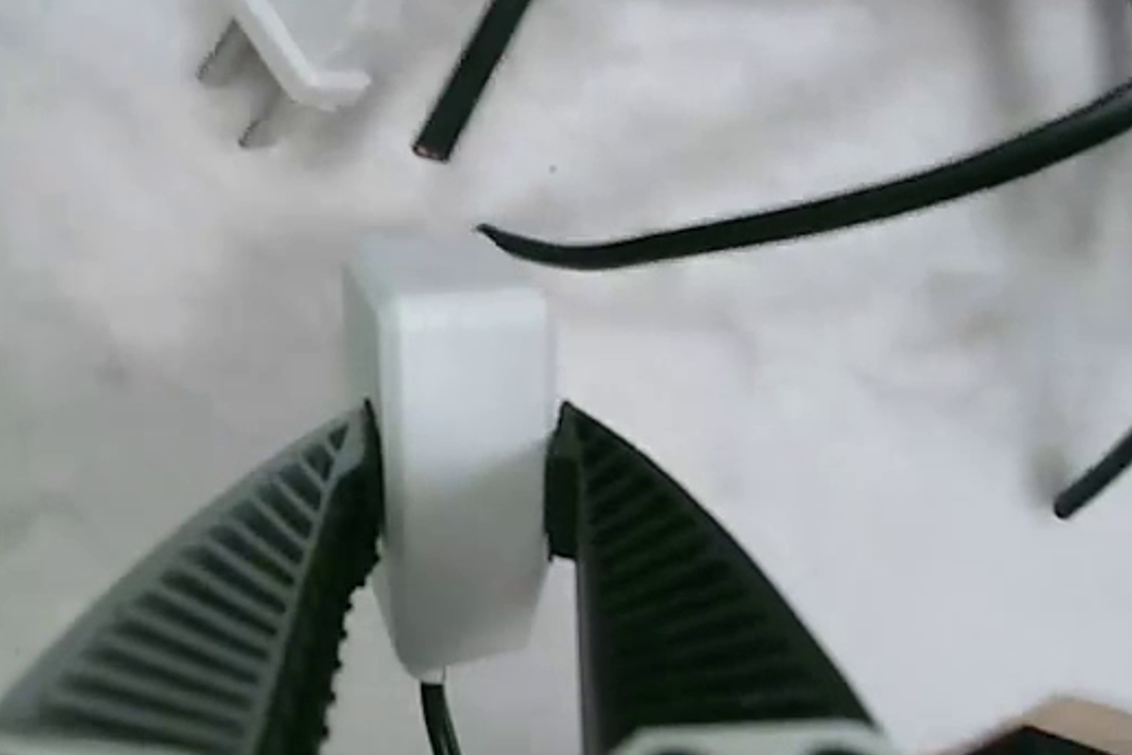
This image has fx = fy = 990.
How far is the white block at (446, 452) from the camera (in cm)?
11.3
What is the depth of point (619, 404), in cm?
15.9
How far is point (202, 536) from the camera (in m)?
0.10
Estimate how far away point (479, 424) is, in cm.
11.2
